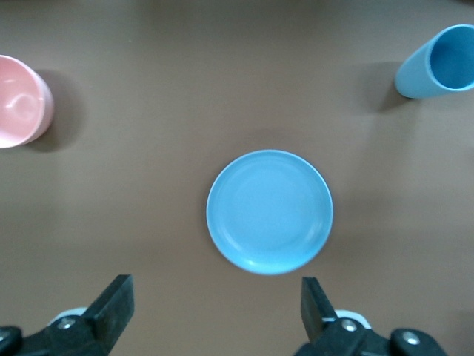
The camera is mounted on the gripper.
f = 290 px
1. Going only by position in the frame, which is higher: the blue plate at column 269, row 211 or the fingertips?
The blue plate at column 269, row 211
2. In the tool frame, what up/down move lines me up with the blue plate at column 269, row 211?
Down: 1.2 inches
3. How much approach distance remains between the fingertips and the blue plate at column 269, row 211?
12.1 inches
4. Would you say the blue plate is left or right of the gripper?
Right
